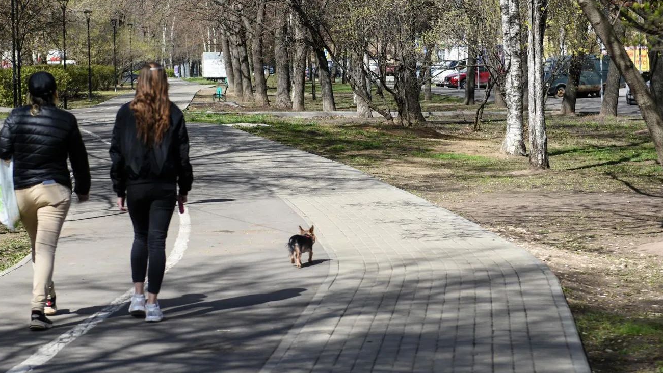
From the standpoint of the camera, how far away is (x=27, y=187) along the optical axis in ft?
21.9

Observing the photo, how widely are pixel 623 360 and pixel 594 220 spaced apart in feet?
22.5

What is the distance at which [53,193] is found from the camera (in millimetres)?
6687

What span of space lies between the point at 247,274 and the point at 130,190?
2.27m

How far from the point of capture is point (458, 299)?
7585 mm

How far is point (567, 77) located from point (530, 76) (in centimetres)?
1751

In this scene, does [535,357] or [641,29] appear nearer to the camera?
[535,357]

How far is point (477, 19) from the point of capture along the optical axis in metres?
26.8

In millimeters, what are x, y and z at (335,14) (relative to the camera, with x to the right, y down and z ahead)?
(97, -4734, 27138)

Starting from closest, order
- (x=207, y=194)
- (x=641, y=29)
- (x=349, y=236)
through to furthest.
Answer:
1. (x=641, y=29)
2. (x=349, y=236)
3. (x=207, y=194)

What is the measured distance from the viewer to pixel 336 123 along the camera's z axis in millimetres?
29679

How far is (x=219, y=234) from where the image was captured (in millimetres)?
10968

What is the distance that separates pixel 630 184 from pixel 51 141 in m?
12.6

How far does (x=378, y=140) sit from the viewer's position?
81.5 ft

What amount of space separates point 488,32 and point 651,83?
174 inches

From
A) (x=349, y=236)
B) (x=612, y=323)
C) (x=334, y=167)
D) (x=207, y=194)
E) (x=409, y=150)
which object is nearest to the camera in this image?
(x=612, y=323)

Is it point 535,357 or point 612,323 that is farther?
point 612,323

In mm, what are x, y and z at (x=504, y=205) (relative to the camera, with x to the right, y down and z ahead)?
(2467, 271, 14190)

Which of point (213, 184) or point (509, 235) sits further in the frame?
point (213, 184)

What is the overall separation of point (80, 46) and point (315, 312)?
6301 cm

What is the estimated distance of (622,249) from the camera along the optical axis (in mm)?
10772

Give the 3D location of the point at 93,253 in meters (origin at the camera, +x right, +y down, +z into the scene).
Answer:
(-2.35, 0.66, 9.75)

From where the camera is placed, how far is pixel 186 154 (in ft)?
22.0
